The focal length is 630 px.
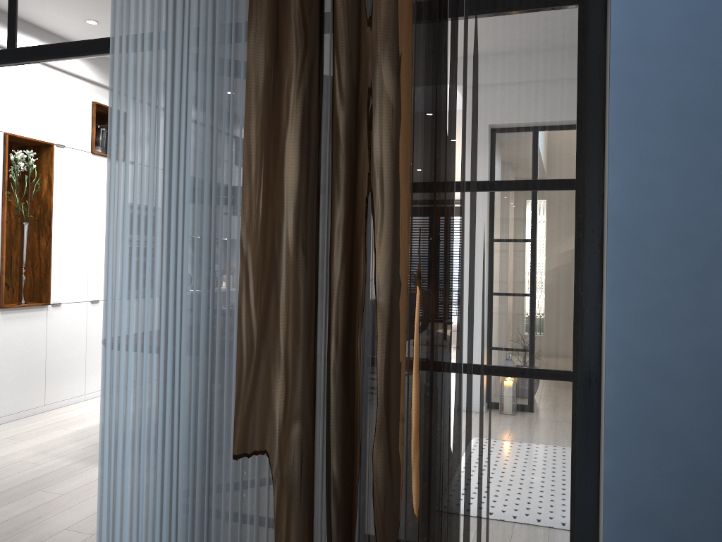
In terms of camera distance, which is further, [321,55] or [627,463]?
[627,463]

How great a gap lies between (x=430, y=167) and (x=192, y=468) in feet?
3.42

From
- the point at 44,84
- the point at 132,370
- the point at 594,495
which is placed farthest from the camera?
the point at 44,84

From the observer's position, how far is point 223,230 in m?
1.70

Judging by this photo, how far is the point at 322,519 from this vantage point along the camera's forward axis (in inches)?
62.9

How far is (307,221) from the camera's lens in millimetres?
1553

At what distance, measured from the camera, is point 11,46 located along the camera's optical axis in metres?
2.30

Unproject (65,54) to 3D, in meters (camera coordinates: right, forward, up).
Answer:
(-1.05, 2.21, 0.71)

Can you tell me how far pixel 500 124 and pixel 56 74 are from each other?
16.9 ft

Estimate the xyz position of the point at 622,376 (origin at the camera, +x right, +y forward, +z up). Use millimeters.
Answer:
(728, 1741, -339)

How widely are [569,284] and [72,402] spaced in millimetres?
5468

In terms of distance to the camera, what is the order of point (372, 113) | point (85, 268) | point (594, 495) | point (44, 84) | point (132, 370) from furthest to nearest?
point (85, 268), point (44, 84), point (132, 370), point (594, 495), point (372, 113)

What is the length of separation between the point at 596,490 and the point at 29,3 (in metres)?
2.47

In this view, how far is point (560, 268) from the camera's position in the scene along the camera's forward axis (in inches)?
66.4

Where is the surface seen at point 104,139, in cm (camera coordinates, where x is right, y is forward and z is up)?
(-255, 622, 115)

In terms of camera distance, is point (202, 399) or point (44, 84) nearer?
point (202, 399)

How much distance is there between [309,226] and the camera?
1.55 meters

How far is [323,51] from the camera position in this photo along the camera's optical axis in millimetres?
1542

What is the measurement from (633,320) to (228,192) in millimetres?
1169

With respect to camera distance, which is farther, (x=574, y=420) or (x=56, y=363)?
(x=56, y=363)

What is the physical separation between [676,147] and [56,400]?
5623mm

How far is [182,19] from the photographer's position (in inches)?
69.9

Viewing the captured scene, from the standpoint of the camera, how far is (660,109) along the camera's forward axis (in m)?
1.72
